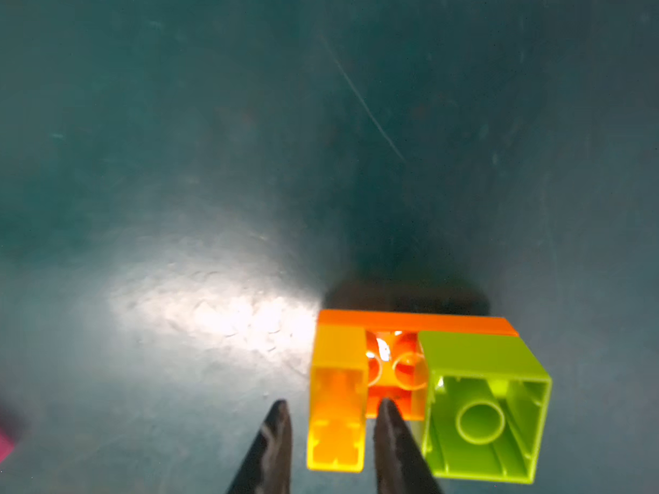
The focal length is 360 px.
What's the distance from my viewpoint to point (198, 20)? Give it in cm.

11.0 centimetres.

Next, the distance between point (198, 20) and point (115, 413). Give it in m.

0.144 metres.

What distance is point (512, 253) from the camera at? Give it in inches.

5.1 inches.

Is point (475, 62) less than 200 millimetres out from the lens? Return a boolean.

True

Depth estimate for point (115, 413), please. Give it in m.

0.152 metres.

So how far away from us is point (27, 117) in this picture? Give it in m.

0.120 metres.

